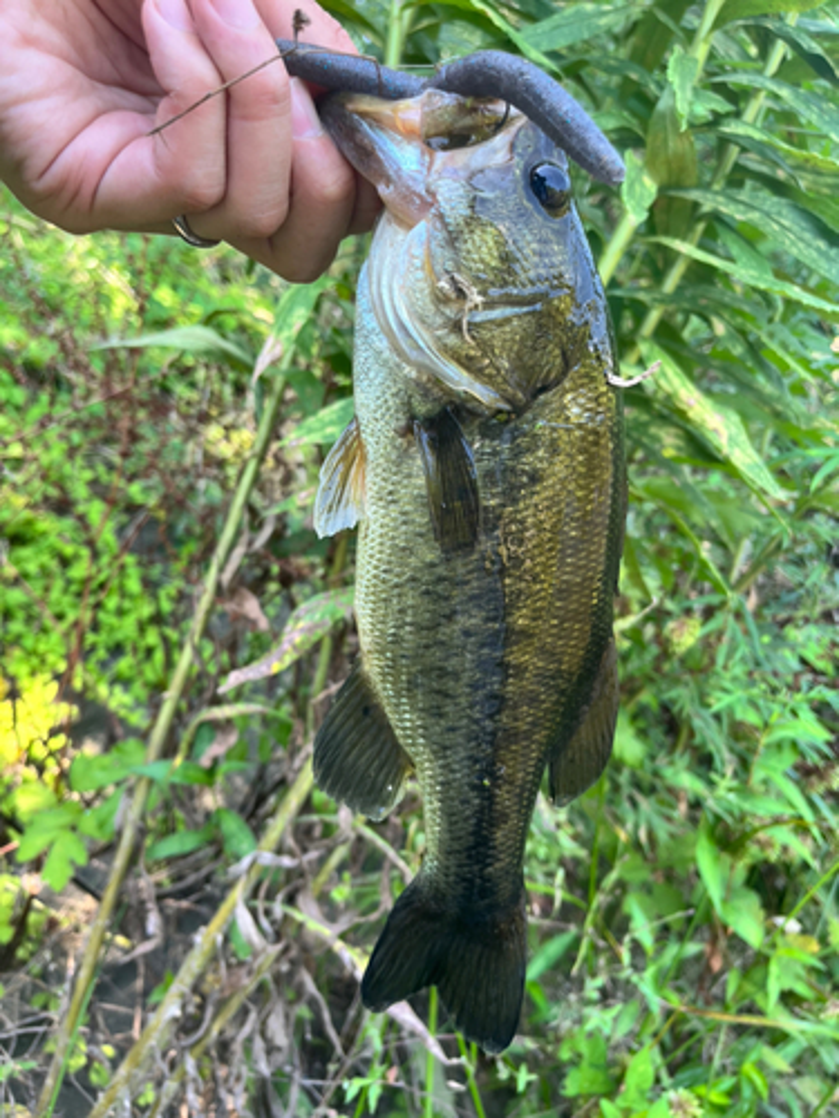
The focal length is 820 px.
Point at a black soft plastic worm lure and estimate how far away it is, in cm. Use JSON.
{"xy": [470, 83], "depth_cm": 24.6}
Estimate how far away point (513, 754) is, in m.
0.328
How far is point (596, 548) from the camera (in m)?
0.308
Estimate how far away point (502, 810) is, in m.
0.337
